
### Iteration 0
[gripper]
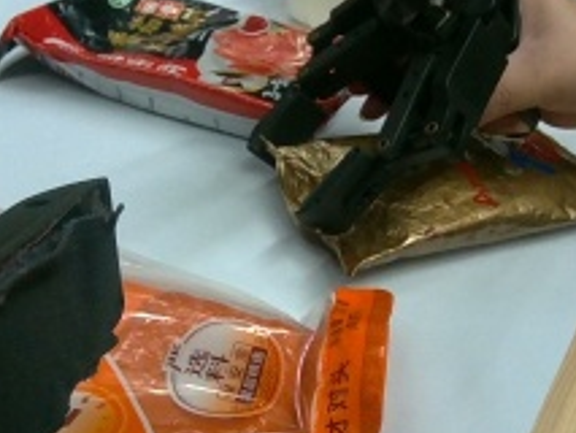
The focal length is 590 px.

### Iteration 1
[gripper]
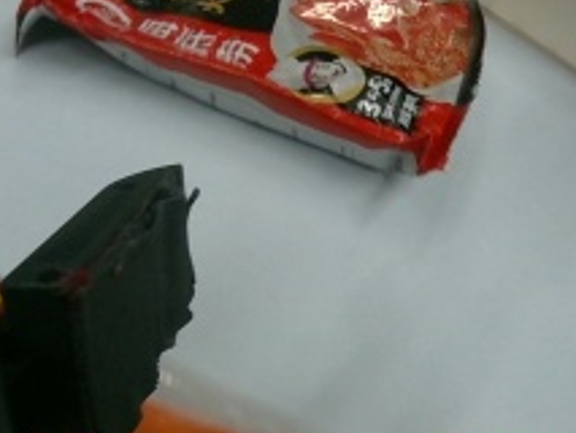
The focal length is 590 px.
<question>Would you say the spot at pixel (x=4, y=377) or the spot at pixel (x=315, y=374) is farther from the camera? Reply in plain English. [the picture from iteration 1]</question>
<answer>The spot at pixel (x=315, y=374) lies farther out.</answer>
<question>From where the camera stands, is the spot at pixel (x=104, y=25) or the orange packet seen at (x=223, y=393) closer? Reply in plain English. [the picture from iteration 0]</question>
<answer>Closer: the orange packet seen at (x=223, y=393)</answer>
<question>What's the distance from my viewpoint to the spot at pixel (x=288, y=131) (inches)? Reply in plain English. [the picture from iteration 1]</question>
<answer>Close to 10.0 inches.</answer>
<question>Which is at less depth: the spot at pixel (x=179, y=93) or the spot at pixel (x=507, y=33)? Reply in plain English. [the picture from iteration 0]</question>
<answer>the spot at pixel (x=507, y=33)</answer>
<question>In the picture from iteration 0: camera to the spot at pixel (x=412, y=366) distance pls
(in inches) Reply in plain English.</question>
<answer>I'd estimate 8.6 inches.</answer>
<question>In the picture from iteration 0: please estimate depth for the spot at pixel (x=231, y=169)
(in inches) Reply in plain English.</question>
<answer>Depth: 12.1 inches.</answer>
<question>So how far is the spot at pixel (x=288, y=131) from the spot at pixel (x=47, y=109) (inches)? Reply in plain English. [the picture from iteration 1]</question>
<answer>I'd say 4.0 inches.</answer>
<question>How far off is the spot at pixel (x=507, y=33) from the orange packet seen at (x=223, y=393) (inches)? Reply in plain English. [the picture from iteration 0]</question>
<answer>That's roughly 6.8 inches.</answer>
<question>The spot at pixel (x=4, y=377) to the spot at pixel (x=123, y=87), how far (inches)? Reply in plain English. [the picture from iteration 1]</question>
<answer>About 8.6 inches apart.</answer>
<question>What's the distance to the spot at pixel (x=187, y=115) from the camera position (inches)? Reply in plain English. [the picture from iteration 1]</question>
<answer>Around 10.4 inches.</answer>
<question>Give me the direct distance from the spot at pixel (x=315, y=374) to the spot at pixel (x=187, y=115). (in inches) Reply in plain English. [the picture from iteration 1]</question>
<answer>~5.1 inches</answer>
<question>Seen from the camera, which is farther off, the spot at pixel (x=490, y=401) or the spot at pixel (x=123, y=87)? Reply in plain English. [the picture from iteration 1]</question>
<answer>The more distant is the spot at pixel (x=123, y=87).</answer>
